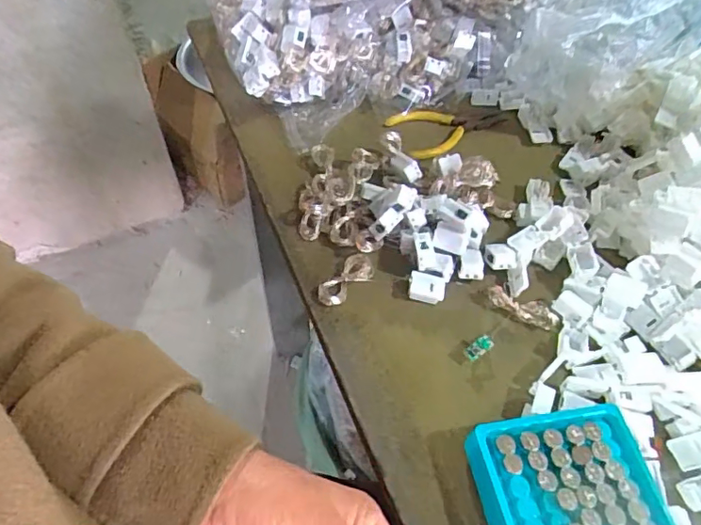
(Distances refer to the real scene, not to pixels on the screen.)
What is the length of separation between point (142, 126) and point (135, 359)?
0.97 meters

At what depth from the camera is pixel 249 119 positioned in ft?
1.72

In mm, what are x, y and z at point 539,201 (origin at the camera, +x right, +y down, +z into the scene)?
(164, -53, 458)

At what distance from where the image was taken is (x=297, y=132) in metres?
0.52

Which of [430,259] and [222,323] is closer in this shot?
[430,259]

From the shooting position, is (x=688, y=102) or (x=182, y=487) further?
(x=688, y=102)

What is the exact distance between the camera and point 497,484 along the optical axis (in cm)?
30.7

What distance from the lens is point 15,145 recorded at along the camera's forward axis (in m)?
1.02

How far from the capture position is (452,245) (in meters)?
0.41

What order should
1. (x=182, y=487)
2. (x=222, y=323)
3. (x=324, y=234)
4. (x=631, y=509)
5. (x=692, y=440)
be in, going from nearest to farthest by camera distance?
(x=182, y=487) → (x=631, y=509) → (x=692, y=440) → (x=324, y=234) → (x=222, y=323)

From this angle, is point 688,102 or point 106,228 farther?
point 106,228

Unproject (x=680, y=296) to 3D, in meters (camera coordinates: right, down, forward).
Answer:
(0.237, 0.025, 0.378)

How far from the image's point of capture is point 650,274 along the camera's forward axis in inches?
15.11

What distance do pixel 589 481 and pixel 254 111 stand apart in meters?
0.43

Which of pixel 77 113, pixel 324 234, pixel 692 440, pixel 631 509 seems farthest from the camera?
pixel 77 113

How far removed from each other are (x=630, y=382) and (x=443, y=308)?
0.13 metres

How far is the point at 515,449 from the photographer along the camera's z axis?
0.31 metres

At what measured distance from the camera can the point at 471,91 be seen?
548 mm

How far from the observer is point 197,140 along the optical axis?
124.8 cm

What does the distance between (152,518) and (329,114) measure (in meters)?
0.39

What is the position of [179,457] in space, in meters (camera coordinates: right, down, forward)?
(-0.079, 0.090, 0.242)

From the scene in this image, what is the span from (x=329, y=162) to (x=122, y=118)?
80.0 centimetres

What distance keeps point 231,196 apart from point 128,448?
1.14 meters
